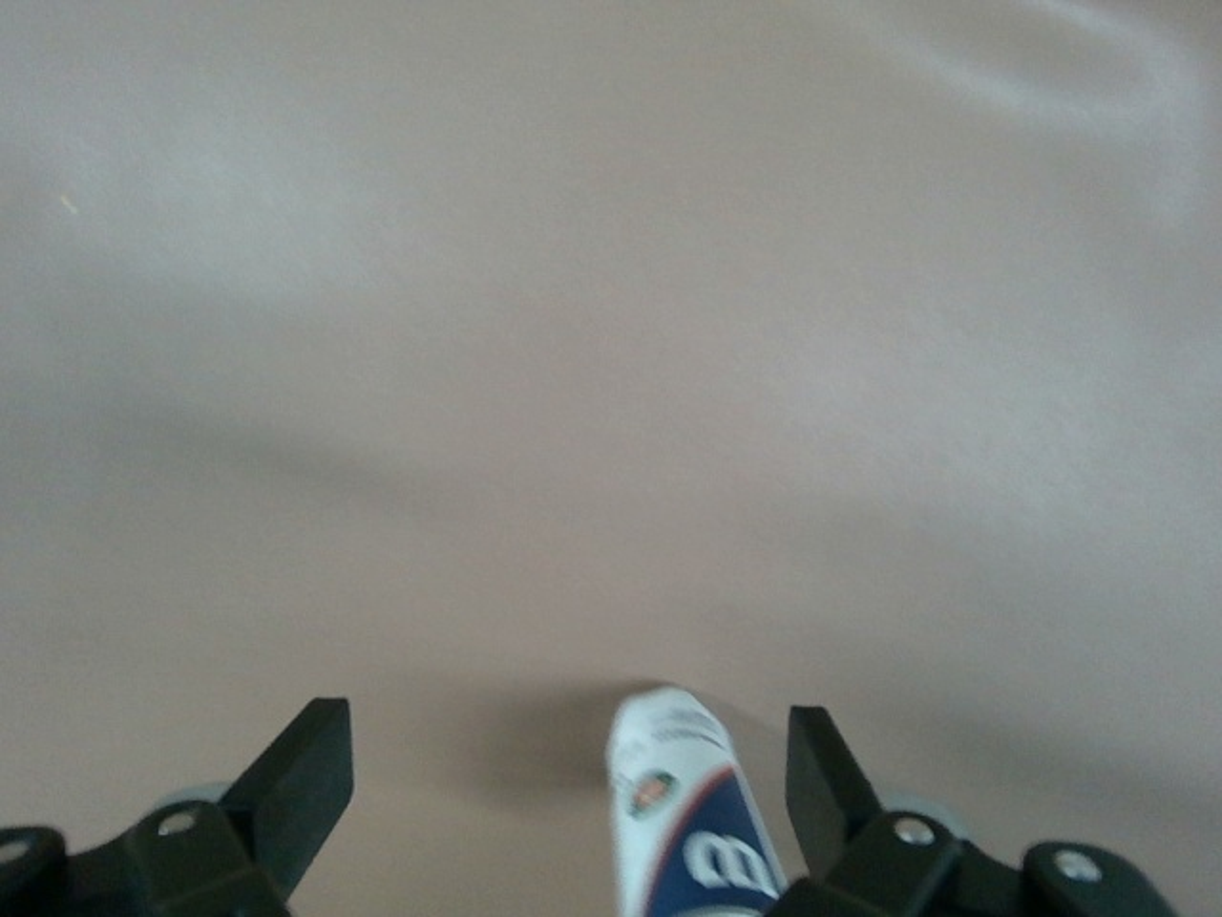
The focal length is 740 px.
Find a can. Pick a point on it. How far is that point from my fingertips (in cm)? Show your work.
Where the fingertips would meet: at (570, 746), depth ≈ 16.4 cm
Can: at (678, 814), depth ≈ 33.6 cm
Forward = object depth - fingertip depth = 33.6 - 16.4 = 17.2 cm
Right of the fingertips ≈ 3.9 cm
Down from the fingertips ≈ 9.6 cm
Distance = √(forward² + right² + down²) = √(17.2² + 3.9² + 9.6²) = 20.1 cm
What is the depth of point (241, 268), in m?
0.428
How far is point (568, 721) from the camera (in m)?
0.475
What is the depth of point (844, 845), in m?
0.113
